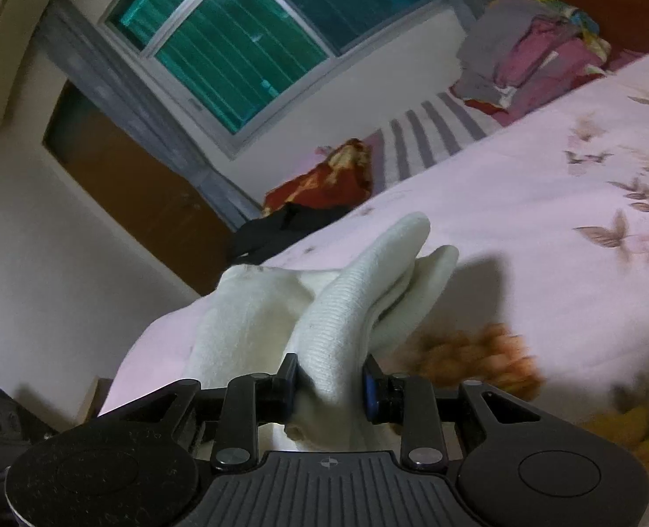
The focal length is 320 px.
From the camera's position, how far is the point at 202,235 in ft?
7.156

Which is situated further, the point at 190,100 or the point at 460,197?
the point at 190,100

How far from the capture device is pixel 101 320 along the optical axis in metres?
1.937

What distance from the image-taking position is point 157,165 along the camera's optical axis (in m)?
1.871

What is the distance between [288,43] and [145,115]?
909mm

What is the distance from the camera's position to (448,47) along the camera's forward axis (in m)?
1.333

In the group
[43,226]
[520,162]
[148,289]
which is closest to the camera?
[520,162]

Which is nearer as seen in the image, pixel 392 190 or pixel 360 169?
pixel 392 190

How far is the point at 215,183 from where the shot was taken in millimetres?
1894

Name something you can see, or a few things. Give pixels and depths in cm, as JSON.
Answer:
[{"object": "sock", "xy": [351, 312], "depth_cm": 12.5}, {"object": "bedspread", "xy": [526, 207], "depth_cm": 26.1}, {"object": "brown wooden door", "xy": [127, 172], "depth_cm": 192.2}]

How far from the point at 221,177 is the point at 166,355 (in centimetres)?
155.1

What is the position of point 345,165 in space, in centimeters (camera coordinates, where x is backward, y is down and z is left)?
(-119.8, -37.1, -7.9)

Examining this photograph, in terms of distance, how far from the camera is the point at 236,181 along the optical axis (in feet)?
6.498

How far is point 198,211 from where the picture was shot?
2058 millimetres

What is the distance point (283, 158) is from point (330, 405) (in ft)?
6.242

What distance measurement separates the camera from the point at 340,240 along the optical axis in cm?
44.2

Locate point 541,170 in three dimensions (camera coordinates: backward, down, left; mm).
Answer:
(-274, -97, -223)

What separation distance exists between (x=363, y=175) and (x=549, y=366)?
1.126 meters
